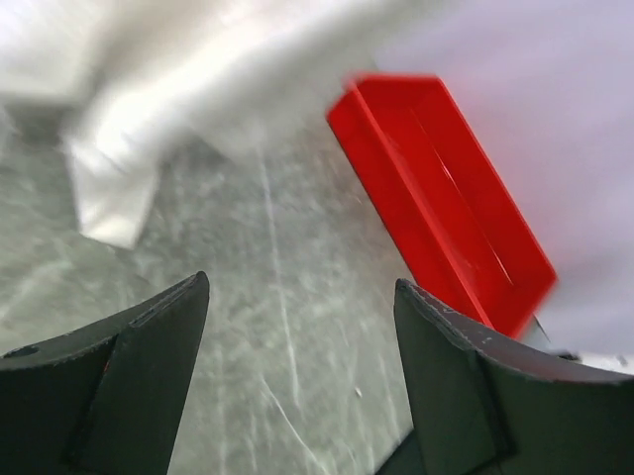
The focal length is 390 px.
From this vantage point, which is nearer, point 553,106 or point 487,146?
point 553,106

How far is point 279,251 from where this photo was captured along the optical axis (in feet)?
1.458

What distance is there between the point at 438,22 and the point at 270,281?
0.596m

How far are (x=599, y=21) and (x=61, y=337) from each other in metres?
0.749

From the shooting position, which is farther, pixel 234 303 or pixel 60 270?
pixel 234 303

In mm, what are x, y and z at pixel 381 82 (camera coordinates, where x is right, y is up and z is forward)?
(102, 243, 596)

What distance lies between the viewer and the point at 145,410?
97mm

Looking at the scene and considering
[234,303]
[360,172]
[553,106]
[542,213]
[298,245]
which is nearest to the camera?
[234,303]

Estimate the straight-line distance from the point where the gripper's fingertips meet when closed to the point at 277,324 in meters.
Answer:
0.267

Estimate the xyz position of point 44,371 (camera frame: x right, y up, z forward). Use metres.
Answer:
(-0.043, -0.021, 0.061)

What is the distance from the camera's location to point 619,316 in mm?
645

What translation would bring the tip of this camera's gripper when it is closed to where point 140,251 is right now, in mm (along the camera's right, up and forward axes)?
(-154, 7, 202)

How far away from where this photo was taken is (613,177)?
59.8cm

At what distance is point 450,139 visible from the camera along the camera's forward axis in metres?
0.729

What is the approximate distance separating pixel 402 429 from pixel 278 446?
0.165 m

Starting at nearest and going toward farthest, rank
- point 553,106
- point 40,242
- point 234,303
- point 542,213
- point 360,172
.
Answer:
1. point 40,242
2. point 234,303
3. point 360,172
4. point 553,106
5. point 542,213

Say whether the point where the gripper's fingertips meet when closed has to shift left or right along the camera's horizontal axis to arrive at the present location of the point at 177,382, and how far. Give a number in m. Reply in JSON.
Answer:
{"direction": "left", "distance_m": 0.037}

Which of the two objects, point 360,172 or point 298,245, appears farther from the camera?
point 360,172

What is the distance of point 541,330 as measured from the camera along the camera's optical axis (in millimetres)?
728

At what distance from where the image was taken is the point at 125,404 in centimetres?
8.7

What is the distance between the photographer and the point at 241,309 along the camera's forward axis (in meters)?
0.388

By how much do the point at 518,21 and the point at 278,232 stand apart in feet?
1.762

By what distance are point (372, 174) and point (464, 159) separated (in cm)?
26.0

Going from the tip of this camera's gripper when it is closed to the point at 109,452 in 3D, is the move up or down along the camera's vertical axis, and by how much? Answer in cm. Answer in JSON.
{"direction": "down", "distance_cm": 2.8}

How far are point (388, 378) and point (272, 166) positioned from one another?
296mm

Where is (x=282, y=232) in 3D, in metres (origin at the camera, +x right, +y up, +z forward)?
(-0.039, 0.009, 0.458)

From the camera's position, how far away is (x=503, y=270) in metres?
0.718
